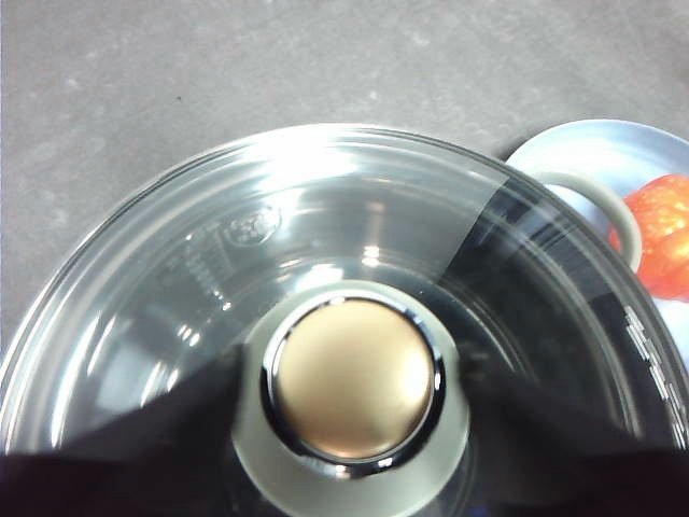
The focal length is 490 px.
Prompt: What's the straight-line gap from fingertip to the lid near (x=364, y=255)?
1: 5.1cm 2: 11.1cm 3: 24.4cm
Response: 2

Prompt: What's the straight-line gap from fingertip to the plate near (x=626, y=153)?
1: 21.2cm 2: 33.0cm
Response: 2

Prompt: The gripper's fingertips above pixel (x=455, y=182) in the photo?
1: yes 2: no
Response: 2

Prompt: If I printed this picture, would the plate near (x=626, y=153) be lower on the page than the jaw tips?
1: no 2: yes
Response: 1

